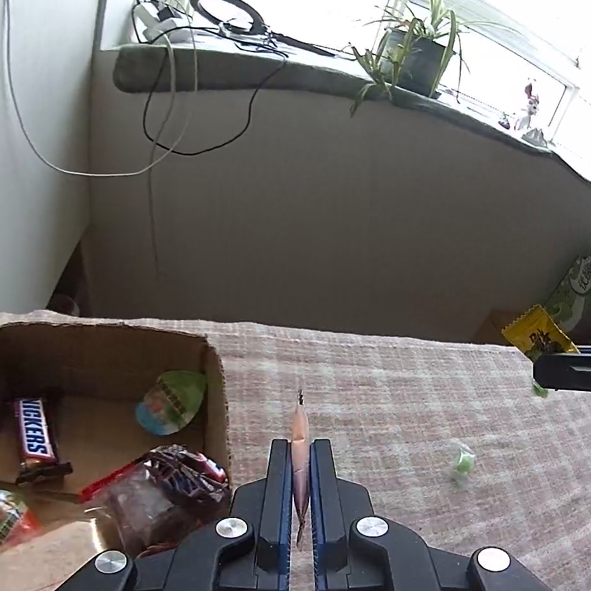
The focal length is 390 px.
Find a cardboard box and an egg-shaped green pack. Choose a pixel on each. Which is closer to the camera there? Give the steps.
Cardboard box: at (219, 411), depth ≈ 21.8 cm
Egg-shaped green pack: at (172, 402), depth ≈ 24.2 cm
Compare the depths: 21.8 < 24.2
Closer to the camera: cardboard box
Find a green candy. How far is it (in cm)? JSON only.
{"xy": [462, 462], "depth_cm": 28.6}
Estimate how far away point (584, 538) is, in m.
0.26
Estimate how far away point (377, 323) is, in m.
0.90
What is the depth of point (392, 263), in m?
0.78
